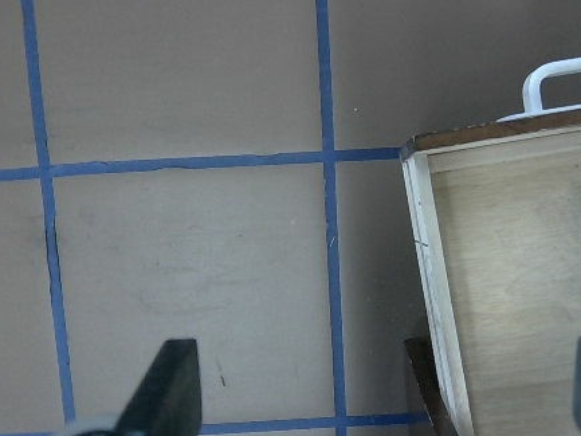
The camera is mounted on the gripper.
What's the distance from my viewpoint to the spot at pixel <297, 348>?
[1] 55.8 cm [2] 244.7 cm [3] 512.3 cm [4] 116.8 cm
[1]
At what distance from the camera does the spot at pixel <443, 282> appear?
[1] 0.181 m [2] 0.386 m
[2]
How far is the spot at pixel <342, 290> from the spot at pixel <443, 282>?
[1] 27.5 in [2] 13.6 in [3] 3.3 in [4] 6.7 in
[4]
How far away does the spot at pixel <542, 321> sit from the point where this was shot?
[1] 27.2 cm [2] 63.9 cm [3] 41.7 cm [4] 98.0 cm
[3]
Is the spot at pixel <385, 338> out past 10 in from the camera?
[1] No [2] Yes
[2]
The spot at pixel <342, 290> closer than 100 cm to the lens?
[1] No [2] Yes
[2]
